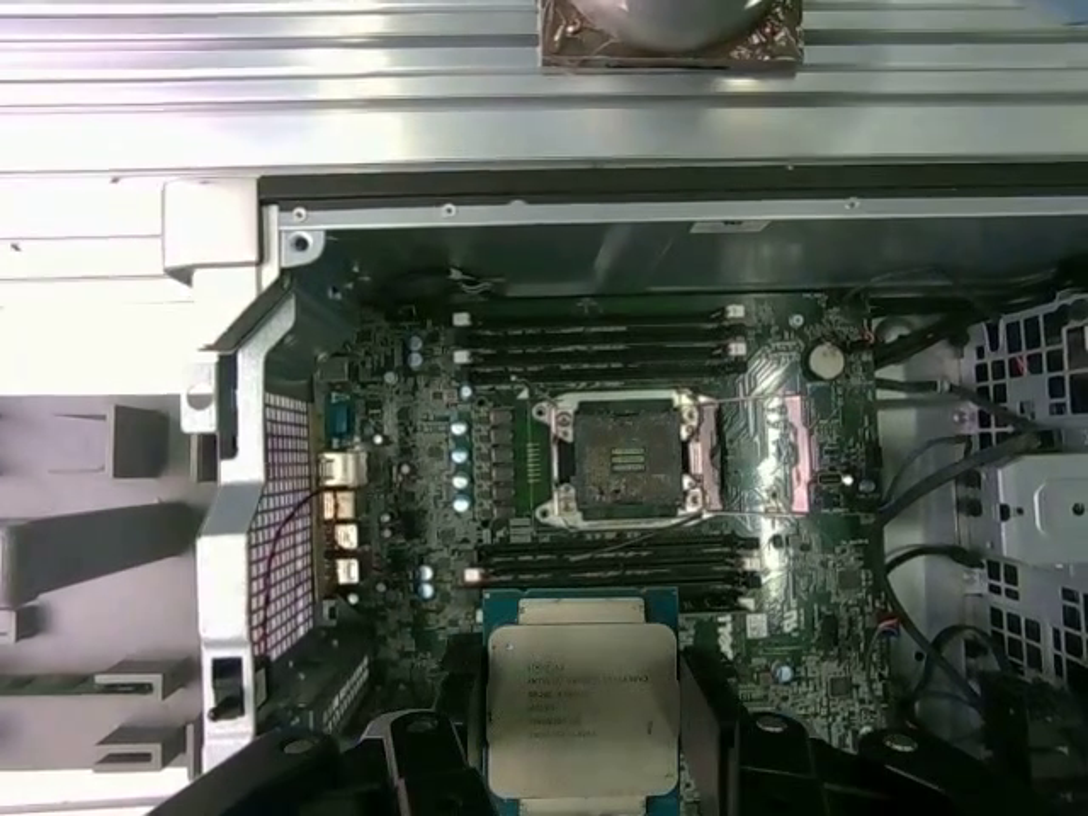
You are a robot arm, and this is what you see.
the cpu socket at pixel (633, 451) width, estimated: 92 mm
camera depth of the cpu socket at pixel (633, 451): 372 mm
